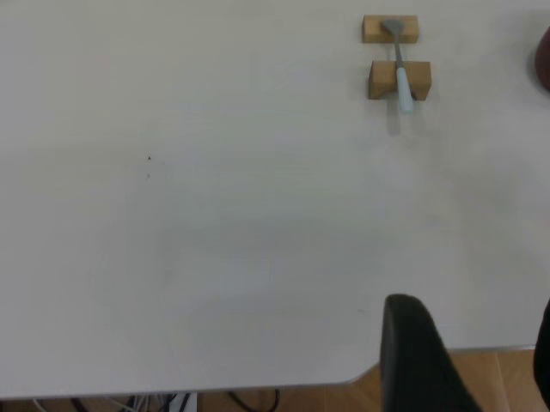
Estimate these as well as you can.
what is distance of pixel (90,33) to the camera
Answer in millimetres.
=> 642
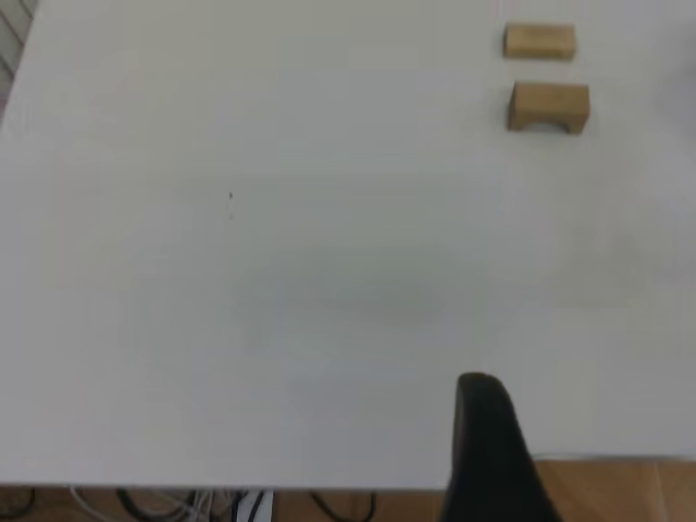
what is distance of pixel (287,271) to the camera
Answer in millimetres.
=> 537
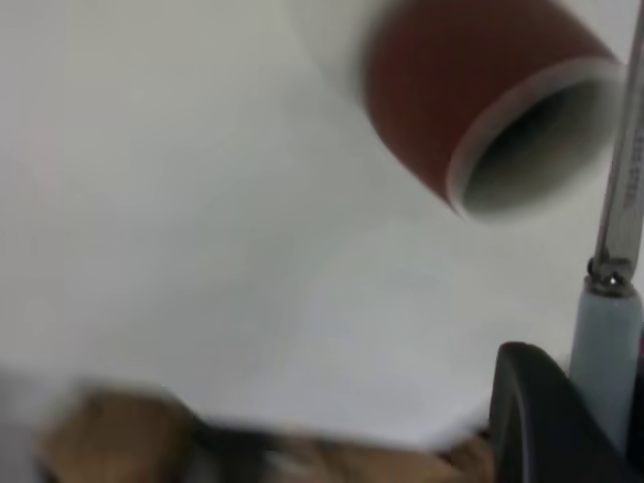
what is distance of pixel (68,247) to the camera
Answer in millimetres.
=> 333
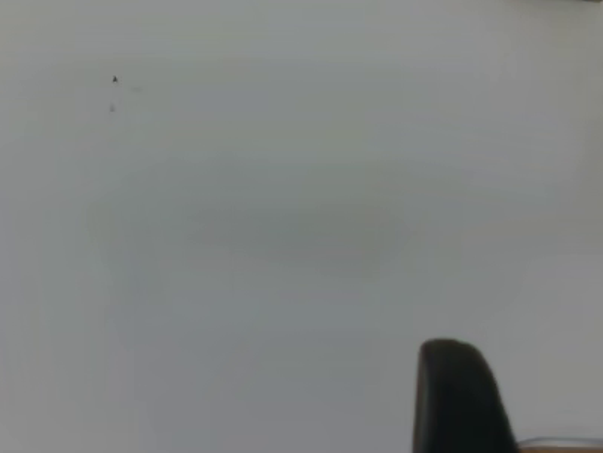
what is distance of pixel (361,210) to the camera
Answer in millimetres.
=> 527
